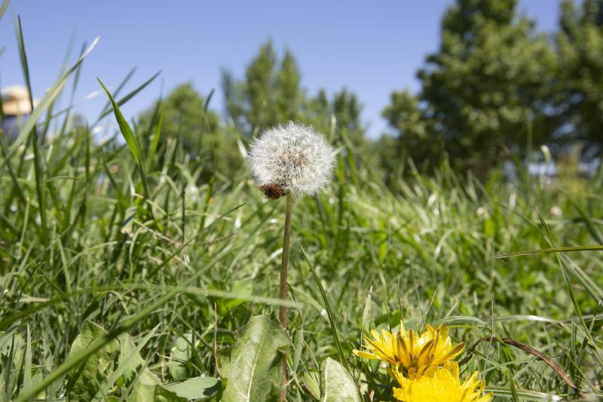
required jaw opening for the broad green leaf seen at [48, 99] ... 0.5 cm.
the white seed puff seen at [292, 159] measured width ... 4.1 cm.
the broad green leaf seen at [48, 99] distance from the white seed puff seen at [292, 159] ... 12.7 cm.
